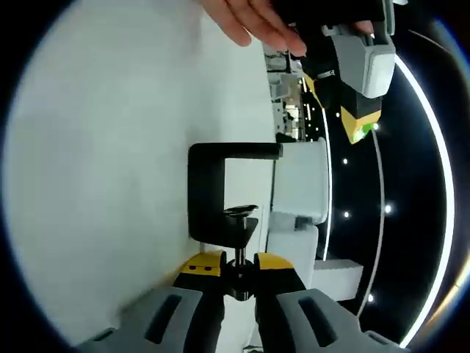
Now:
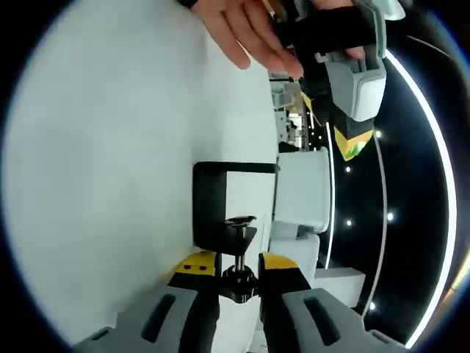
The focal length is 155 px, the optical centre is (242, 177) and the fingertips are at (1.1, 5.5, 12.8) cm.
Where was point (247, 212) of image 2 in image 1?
[248, 202]
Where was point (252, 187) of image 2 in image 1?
[251, 176]
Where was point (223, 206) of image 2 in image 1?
[221, 196]
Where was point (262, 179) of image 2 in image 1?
[261, 168]
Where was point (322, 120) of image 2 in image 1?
[324, 103]
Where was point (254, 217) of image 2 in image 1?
[256, 206]
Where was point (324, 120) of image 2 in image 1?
[326, 104]
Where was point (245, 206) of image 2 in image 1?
[244, 196]
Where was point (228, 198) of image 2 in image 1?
[226, 189]
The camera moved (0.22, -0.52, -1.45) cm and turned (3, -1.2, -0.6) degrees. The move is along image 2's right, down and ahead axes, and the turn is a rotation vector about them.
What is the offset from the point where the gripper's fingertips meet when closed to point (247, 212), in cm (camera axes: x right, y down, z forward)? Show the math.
Same point in image 1: (248, 202)
Lens distortion: small
Without the rotation = (248, 202) rotated by (-3, 1.2, 0.6) degrees = (251, 211)
Parallax in x = 251 - 247 = 4 px, too small to triangulate
Estimated depth: about 25.3 cm
Right of the camera: about 1.0 cm
Down from the camera: about 5.9 cm
From the fingertips = (right, down, depth) - fingertips = (1.0, 5.9, 25.3) - (1.1, 5.5, 12.8) = (-0.1, 0.4, 12.5) cm
Between the fingers? no
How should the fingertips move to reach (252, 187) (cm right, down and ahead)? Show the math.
Same point in image 1: (251, 176)
Lens distortion: small
Without the rotation = (251, 176) rotated by (-3, 1.2, 0.6) degrees = (254, 184)
Parallax in y = 184 - 187 = -3 px, too small to triangulate
Estimated depth: about 27.8 cm
Right of the camera: about 2.0 cm
Down from the camera: about 1.8 cm
From the fingertips = (right, down, depth) - fingertips = (2.0, 1.8, 27.8) - (1.1, 5.5, 12.8) = (0.9, -3.7, 15.0) cm
Between the fingers? no
